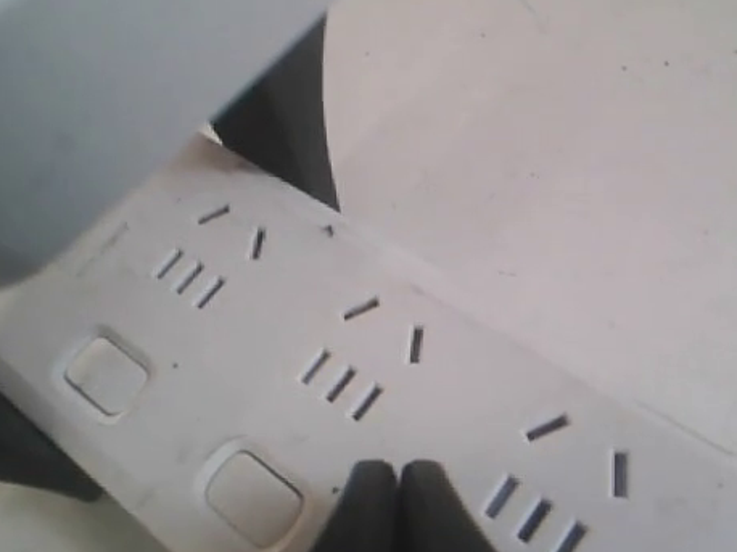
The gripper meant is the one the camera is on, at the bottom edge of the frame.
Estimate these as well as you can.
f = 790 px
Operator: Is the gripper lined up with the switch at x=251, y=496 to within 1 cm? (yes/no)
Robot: no
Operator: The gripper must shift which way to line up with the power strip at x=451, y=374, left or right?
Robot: Hmm, right.
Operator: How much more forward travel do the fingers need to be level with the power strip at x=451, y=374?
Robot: About 1.3 cm along the axis.
